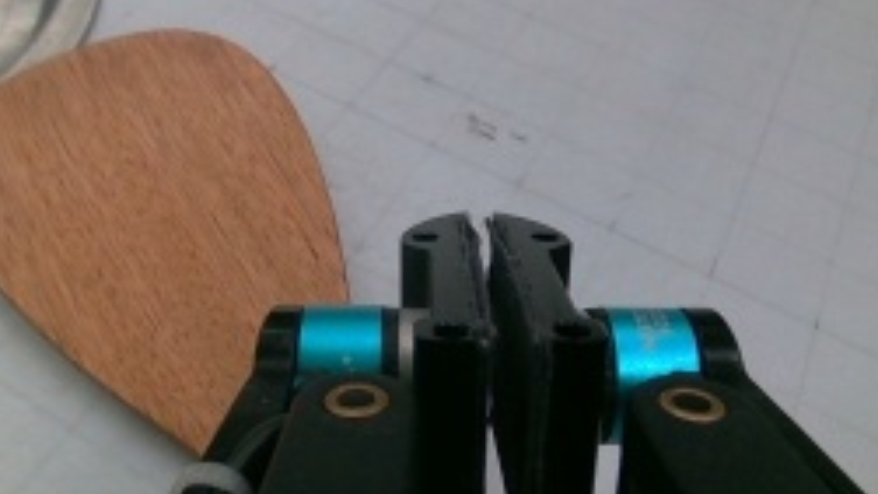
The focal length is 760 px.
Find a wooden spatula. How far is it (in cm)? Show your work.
Location: (134, 187)
Opposite edges: (40, 325), (274, 84)
Apparent span = √((274 − 40)² + (325 − 84)²) = 336 px
Physical span ≈ 7.6 cm
Distance = focal length × physical span / apparent span = 760 × 7.6 / 336 = 17.2 cm
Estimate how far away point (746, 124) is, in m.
0.200
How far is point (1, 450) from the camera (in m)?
0.137
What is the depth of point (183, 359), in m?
0.143
